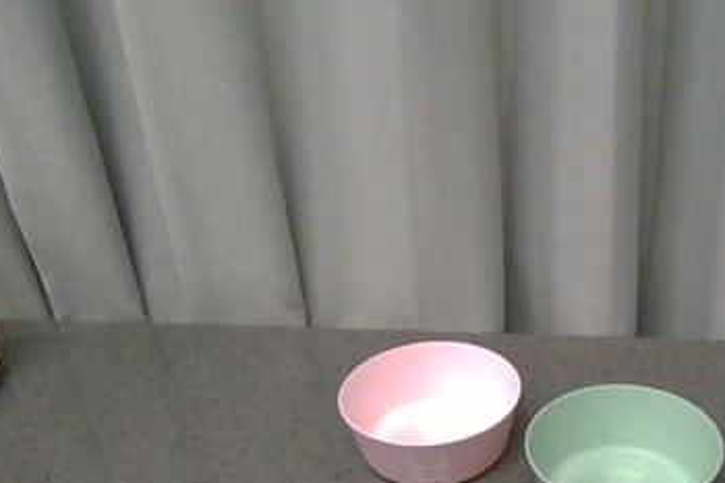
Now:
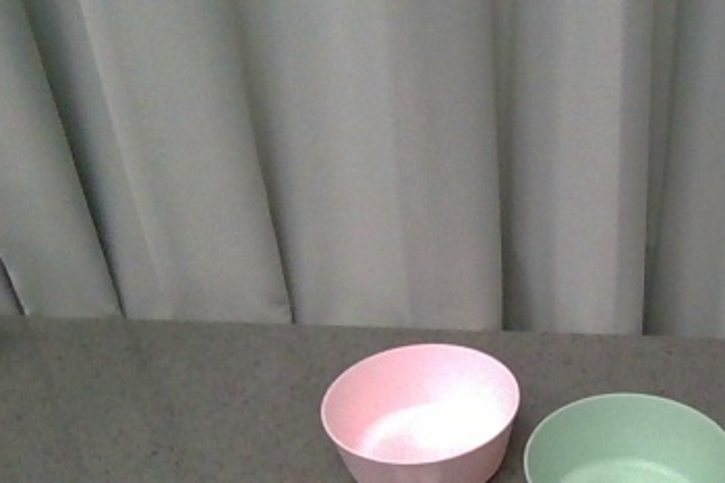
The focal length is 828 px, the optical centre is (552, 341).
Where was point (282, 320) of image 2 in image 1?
[298, 323]
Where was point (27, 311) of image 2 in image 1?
[58, 316]
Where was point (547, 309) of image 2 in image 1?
[547, 313]
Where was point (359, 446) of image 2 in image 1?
[373, 430]
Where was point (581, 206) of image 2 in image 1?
[577, 215]
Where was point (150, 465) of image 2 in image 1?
[177, 452]
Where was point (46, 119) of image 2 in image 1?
[82, 134]
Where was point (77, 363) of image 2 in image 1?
[106, 362]
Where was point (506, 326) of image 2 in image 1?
[508, 329]
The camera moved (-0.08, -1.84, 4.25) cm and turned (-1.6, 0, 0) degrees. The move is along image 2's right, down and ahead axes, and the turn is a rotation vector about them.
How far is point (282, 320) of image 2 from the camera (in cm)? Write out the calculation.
In image 1: (298, 323)
Lens distortion: small
Corrected for the turn = (298, 323) rotated by (1.6, 0, 0) degrees = (298, 300)
Disparity in y = 300 - 320 = -20 px
Pixels from centre = 300 - 341 = -41 px
Depth = (focal length × move down - pixels from centre × move ahead) / disparity = (828 × (-1.84) - (-41) × 4.25) / (-20) = (-1523.52 - (-174.25)) / (-20) = -1349.27 / (-20) = 67.5 cm
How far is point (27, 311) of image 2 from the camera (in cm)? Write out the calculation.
In image 1: (58, 316)
Lens distortion: small
Corrected for the turn = (58, 316) rotated by (1.6, 0, 0) degrees = (57, 293)
Disparity in x = 57 - 27 = 30 px
Pixels from centre = 57 - 552 = -495 px
Depth = (focal length × move right - pixels from centre × move ahead) / disparity = (828 × (-0.08) - (-495) × 4.25) / 30 = (-66.24 - (-2103.75)) / 30 = 2037.51 / 30 = 67.9 cm
